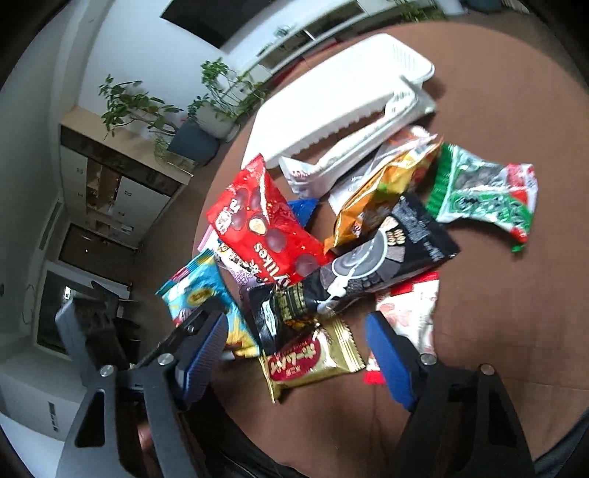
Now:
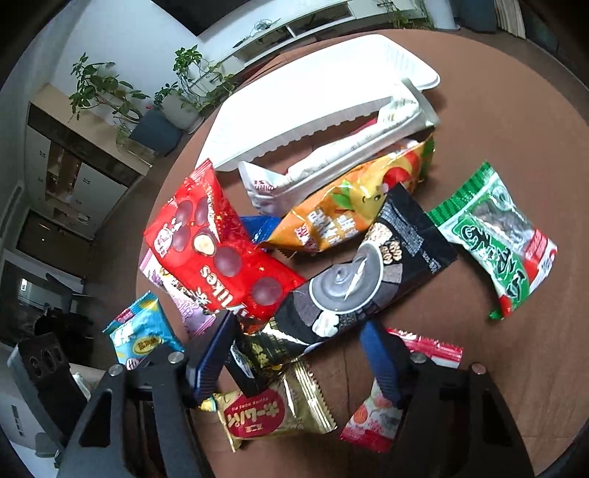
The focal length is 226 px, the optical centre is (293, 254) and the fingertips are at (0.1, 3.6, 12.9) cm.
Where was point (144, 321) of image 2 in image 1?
[200, 274]
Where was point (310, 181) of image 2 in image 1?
[335, 167]
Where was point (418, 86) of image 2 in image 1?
[415, 79]
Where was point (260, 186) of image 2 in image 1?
[297, 175]
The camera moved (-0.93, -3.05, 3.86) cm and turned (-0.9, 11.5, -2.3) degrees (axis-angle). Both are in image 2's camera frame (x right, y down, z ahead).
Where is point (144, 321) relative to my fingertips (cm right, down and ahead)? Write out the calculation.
Same point in image 1: (200, 274)
Lens distortion: too large to triangulate
Depth by eye ≈ 14.5 cm
Right of the camera ≈ -11.9 cm
Down from the camera ≈ 5.3 cm
From the fingertips = (right, down, depth) − fingertips = (-11.9, 5.3, 14.5) − (0.1, 3.6, 12.9) = (-12.0, 1.7, 1.6) cm
If I closed now, would that point be between the fingertips? no
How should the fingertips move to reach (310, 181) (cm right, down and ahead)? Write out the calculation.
Same point in image 1: (335, 167)
Lens distortion: too large to triangulate
Depth by eye ≈ 15.8 cm
Right of the camera ≈ 1.2 cm
Down from the camera ≈ -5.3 cm
From the fingertips = (right, down, depth) − fingertips = (1.2, -5.3, 15.8) − (0.1, 3.6, 12.9) = (1.1, -8.9, 2.9) cm
If I closed now, would that point be between the fingertips? no
